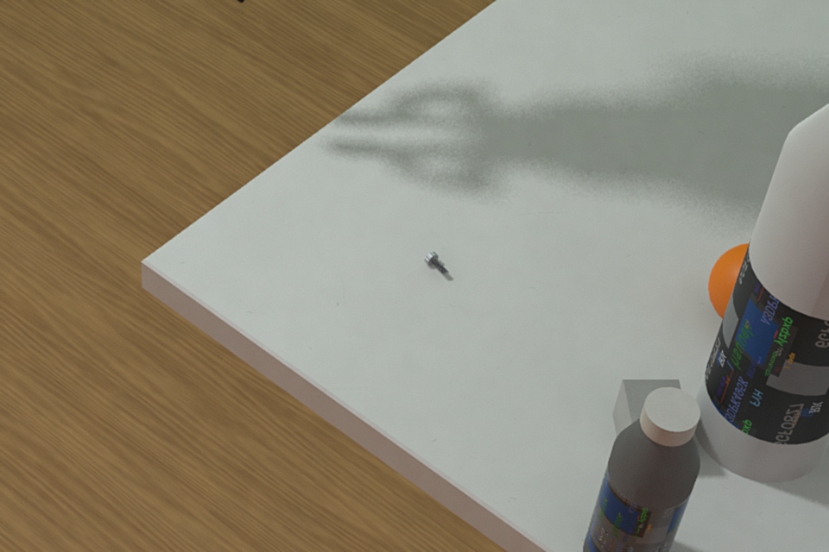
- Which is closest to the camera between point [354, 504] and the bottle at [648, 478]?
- The bottle at [648, 478]
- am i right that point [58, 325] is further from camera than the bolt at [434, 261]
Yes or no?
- Yes
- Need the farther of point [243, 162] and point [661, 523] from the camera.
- Point [243, 162]
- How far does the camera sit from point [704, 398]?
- Approx. 103.1 cm
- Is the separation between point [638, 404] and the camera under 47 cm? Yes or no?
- No
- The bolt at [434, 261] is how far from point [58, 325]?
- Approx. 99.1 cm
